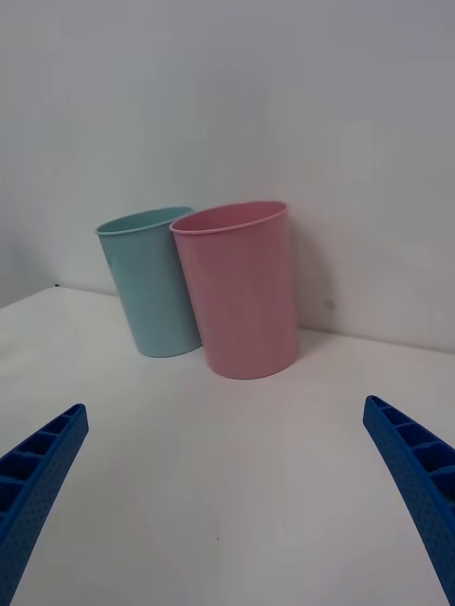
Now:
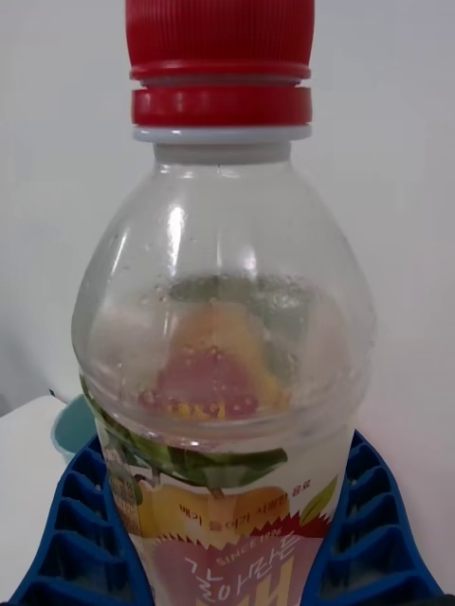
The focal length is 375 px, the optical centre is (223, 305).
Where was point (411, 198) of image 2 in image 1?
[316, 46]
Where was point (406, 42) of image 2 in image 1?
out of view
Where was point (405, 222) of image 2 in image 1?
[313, 61]
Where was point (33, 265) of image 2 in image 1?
[49, 159]
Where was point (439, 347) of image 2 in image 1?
[334, 138]
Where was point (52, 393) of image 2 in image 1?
[59, 285]
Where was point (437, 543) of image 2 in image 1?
[342, 279]
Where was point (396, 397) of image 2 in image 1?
[315, 181]
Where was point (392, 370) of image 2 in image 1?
[312, 163]
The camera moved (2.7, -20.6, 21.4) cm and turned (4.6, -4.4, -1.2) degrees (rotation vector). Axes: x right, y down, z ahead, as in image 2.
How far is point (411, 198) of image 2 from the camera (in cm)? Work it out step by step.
Match in image 1: (316, 46)
Lens distortion: too large to triangulate
Depth ≈ 24.8 cm
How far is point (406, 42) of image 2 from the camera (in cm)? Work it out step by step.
Match in image 1: out of view, so can't triangulate
Depth ≈ 22.2 cm
